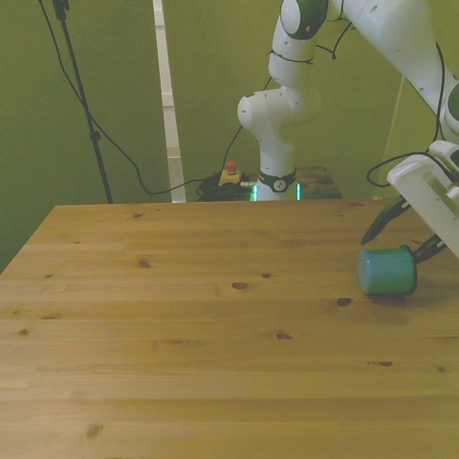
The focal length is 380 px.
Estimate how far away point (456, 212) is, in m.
0.602
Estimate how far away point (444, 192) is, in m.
0.596
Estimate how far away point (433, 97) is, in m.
0.706
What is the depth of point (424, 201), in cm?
60.2
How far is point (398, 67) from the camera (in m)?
0.717
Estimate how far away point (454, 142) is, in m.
0.660
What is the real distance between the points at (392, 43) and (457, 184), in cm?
28.0
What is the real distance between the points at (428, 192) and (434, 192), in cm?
0.9
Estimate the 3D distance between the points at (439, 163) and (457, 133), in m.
0.090
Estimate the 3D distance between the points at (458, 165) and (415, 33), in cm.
26.3
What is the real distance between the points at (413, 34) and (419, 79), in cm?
8.8
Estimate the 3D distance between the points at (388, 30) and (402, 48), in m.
0.045
